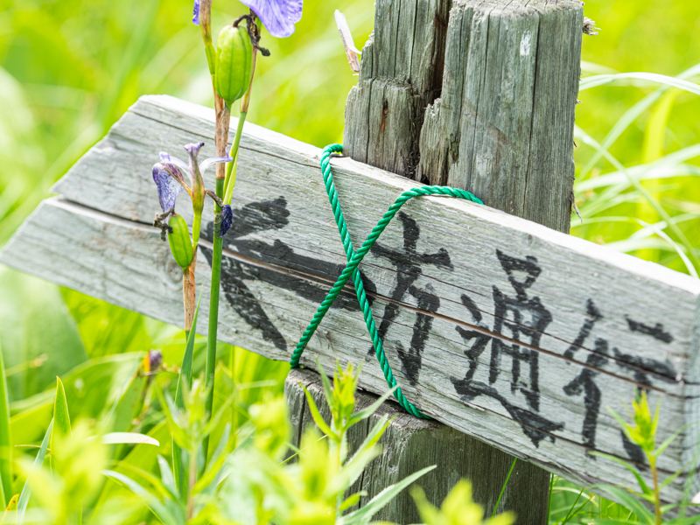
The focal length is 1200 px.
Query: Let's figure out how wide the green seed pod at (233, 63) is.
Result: 18 millimetres
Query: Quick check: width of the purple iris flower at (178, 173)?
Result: 43 millimetres
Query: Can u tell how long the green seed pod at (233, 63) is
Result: 38 millimetres
